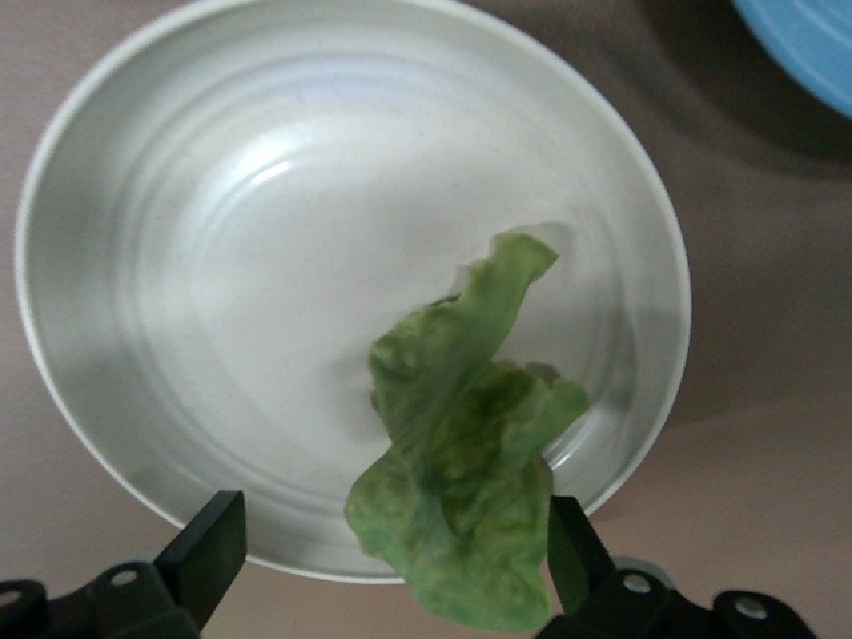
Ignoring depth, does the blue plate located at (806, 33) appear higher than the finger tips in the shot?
Yes.
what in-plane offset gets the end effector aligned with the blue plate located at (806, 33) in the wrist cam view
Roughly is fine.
4 in right, then 5 in up.
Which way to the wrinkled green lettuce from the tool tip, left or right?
Right.
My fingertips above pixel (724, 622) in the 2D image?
Yes.
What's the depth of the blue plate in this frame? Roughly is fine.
Approx. 5 in.
